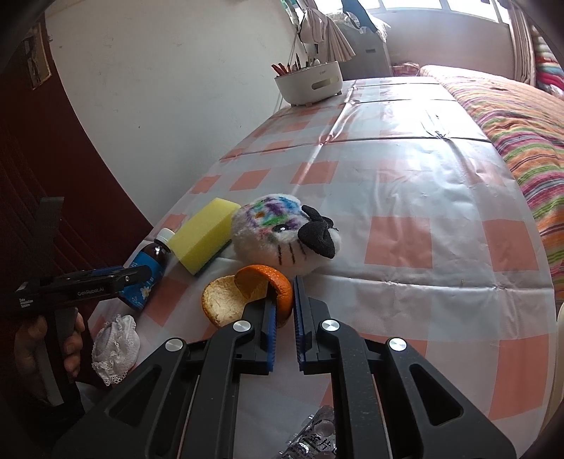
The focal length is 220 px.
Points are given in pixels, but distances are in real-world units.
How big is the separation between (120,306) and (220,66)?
0.85 meters

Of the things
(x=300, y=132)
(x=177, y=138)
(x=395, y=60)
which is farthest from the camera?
(x=395, y=60)

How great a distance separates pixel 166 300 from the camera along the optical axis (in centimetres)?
21.0

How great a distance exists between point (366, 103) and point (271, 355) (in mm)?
566

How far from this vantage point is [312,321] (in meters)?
0.08

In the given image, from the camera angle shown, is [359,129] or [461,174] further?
[359,129]

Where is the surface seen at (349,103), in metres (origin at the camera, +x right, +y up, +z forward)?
(0.177, 0.342, 0.489)

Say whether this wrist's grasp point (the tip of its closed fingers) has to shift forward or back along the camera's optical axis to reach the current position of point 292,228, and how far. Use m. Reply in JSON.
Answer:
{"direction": "forward", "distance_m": 0.026}

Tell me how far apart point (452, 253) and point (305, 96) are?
602 millimetres

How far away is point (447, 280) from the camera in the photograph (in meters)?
0.12

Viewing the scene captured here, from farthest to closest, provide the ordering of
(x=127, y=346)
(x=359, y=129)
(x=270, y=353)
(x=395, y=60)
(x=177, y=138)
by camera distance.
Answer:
(x=395, y=60) → (x=177, y=138) → (x=359, y=129) → (x=127, y=346) → (x=270, y=353)

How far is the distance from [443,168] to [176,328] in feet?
1.12

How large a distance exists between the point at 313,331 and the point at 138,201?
59.0 cm

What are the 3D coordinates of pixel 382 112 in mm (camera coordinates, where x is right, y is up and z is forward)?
(214, 255, 380)

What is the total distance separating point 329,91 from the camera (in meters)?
0.56

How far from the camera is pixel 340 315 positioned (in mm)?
140

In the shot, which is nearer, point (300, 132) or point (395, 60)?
point (300, 132)

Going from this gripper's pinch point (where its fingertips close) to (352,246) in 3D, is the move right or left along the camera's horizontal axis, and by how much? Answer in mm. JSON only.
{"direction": "right", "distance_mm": 58}

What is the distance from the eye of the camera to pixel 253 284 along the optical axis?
11.5 centimetres

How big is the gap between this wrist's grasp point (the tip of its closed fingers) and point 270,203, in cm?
8.1

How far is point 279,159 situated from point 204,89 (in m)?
0.53

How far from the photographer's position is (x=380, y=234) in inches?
6.91

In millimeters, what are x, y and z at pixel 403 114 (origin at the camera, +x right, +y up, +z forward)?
(241, 232, 339)

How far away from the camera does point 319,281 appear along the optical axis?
0.17 metres

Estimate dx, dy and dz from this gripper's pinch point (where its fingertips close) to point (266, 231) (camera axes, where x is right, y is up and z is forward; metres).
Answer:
(-0.013, 0.037, 0.027)

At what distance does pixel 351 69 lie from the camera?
150.8 cm

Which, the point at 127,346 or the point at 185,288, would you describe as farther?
the point at 185,288
